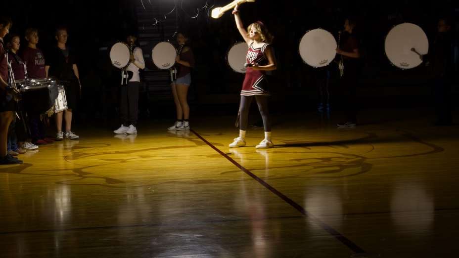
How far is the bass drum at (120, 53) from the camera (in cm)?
810.9
